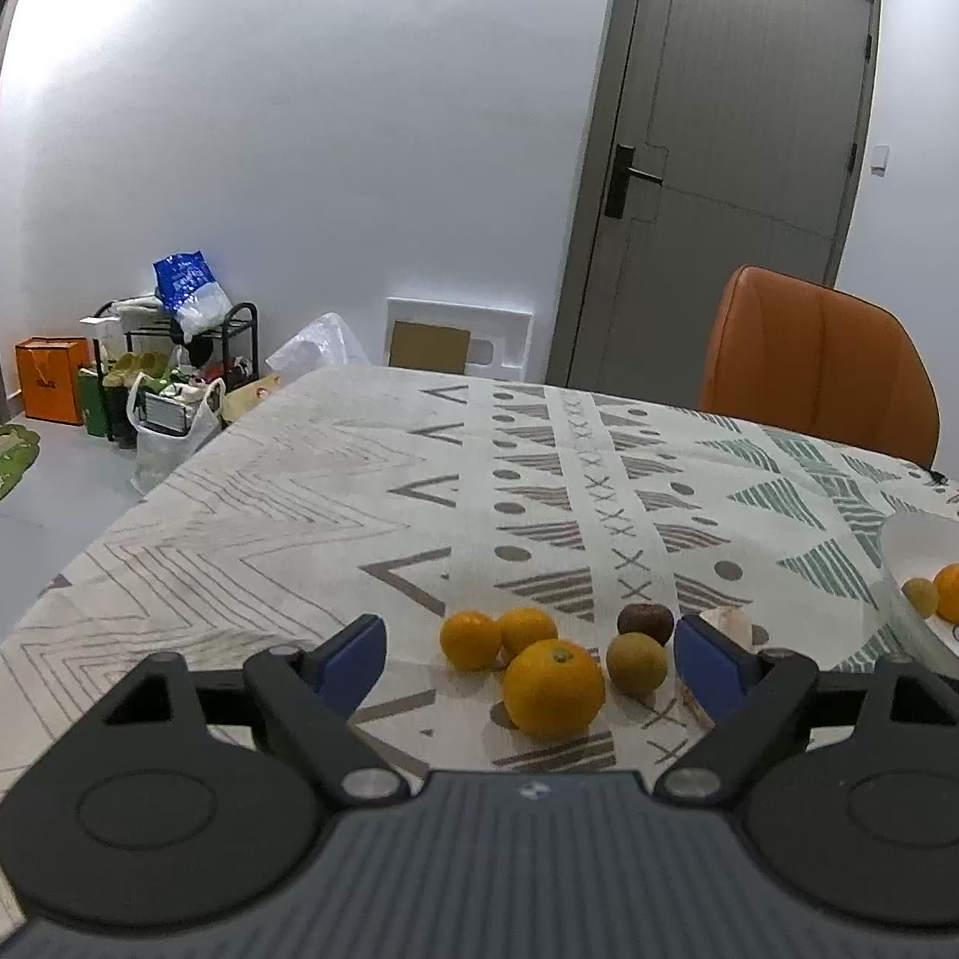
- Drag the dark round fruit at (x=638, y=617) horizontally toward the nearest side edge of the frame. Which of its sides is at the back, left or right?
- left
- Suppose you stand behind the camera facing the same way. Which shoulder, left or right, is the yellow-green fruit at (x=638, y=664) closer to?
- right
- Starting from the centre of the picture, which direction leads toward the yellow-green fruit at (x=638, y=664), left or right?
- right
